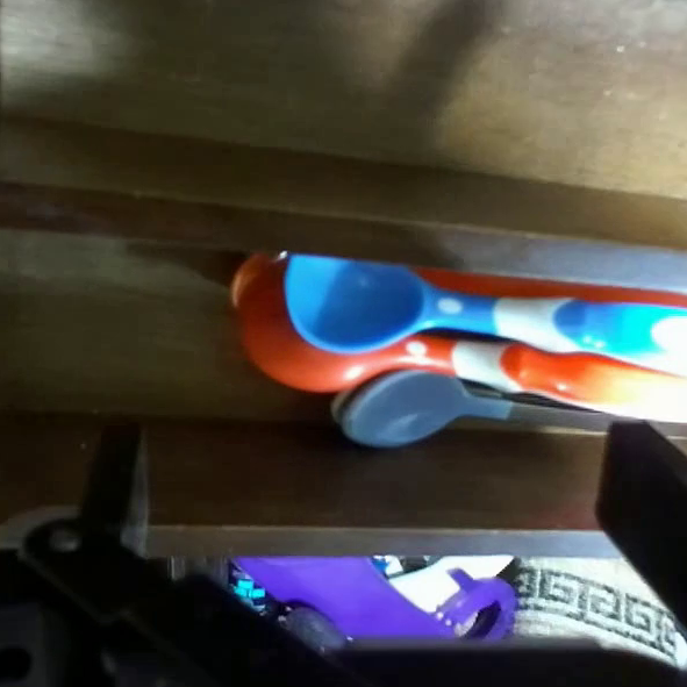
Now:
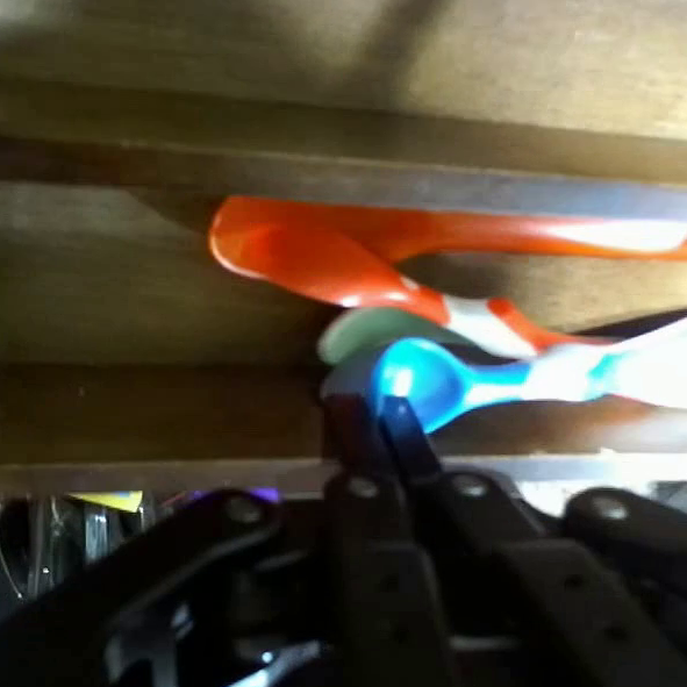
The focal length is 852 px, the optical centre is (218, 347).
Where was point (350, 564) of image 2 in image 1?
on the gripper
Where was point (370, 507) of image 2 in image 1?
on the gripper
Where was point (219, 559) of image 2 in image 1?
on the gripper
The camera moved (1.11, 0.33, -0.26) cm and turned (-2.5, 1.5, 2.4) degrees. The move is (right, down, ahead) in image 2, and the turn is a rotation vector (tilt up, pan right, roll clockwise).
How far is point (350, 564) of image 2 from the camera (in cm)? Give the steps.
Same point in image 1: it moves with the camera, so can't triangulate
Depth by eye: about 10.1 cm
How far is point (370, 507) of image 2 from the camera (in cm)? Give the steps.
Same point in image 1: it moves with the camera, so can't triangulate
Depth by eye: about 12.3 cm
